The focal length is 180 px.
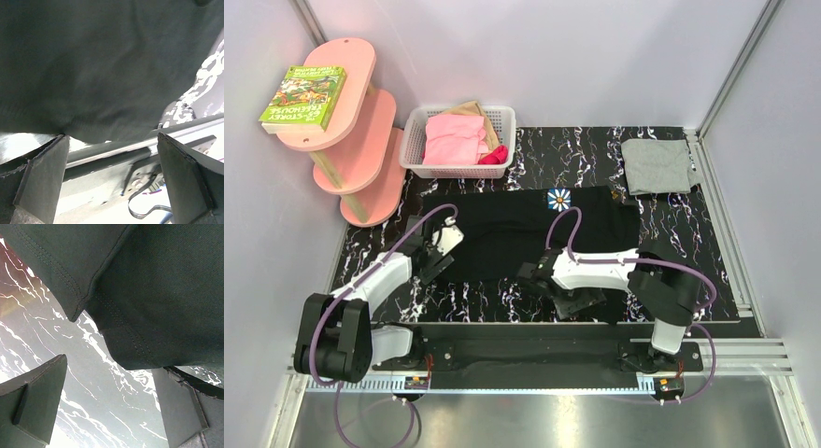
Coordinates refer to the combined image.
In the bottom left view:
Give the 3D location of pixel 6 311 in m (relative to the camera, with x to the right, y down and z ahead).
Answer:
(-0.123, -0.028, 0.209)

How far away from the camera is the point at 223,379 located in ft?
0.435

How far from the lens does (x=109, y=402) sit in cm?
21.3

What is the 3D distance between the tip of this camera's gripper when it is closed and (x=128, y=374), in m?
0.034

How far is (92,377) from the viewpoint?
202 millimetres

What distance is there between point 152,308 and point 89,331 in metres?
0.068

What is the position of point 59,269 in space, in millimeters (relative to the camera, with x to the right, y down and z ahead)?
(-37, -46, 127)

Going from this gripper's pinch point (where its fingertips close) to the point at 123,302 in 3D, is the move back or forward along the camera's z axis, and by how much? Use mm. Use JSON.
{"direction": "back", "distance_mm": 20}

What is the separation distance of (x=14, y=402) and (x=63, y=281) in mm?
88

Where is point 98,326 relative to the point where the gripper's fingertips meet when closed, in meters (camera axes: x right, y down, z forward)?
(-0.009, -0.029, 0.005)

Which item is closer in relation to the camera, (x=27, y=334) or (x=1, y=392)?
(x=1, y=392)

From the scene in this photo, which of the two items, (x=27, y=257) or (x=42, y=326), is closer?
(x=27, y=257)

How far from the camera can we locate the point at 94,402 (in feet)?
0.750

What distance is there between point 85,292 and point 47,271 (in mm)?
35

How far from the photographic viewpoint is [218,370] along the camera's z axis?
130mm

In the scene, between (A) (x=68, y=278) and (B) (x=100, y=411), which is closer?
(A) (x=68, y=278)

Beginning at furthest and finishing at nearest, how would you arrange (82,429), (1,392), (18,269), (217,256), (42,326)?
(82,429), (42,326), (18,269), (217,256), (1,392)

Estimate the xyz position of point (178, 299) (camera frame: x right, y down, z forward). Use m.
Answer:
(0.041, -0.022, 0.112)

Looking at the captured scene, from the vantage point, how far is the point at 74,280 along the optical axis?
124 mm

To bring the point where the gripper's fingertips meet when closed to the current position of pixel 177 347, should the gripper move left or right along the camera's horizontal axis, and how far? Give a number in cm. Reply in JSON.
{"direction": "right", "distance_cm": 4.6}

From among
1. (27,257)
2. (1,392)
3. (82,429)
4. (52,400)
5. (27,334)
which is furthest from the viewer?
(82,429)

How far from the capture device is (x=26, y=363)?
0.253 m

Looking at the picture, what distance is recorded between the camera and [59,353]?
0.205m

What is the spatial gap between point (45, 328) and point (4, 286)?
6.0 centimetres

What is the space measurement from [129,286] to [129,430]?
0.186 meters

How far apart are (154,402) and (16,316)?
17.7 cm

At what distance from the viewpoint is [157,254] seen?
0.104 metres
